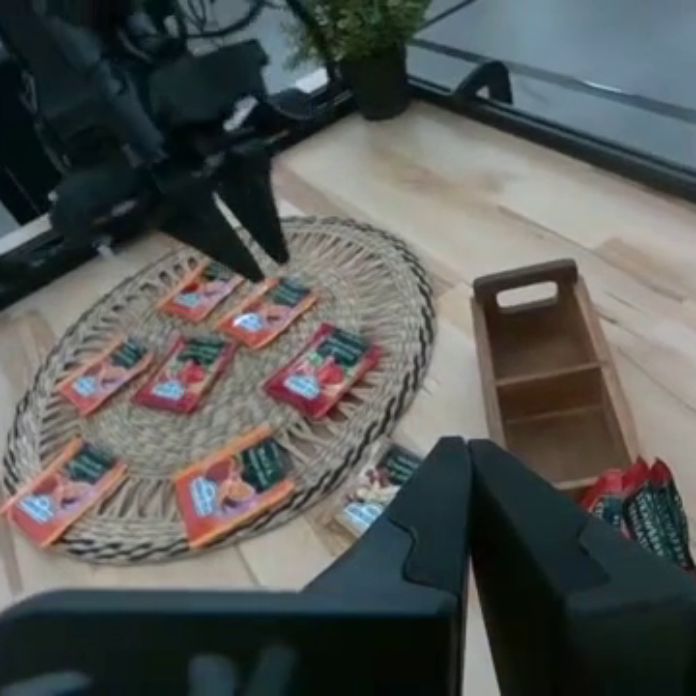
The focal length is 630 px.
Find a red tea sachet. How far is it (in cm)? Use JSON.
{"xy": [312, 383], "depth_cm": 47.2}
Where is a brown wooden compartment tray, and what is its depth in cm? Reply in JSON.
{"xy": [551, 389], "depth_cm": 38.2}
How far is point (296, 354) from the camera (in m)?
0.503
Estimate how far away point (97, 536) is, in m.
0.426
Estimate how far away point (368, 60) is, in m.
0.703
